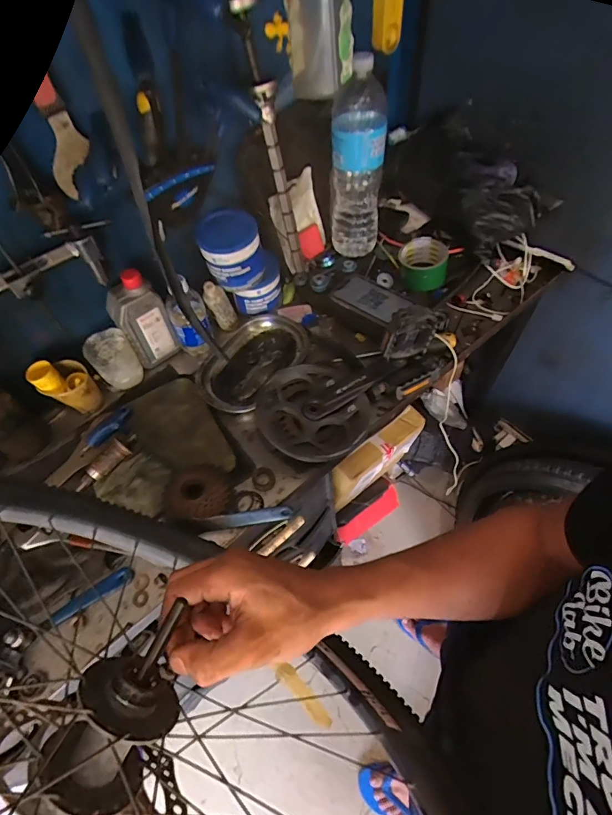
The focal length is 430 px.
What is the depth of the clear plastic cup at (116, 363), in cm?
74.3
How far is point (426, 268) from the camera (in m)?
0.77
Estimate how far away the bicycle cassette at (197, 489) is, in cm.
64.4
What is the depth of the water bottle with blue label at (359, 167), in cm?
75.8
